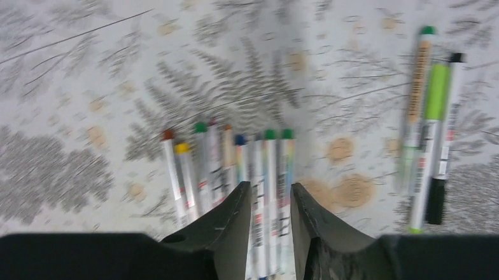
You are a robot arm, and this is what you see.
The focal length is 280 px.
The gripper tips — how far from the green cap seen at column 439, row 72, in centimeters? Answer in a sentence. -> The gap between the jaw tips and the green cap seen at column 439, row 72 is about 16.5 cm.
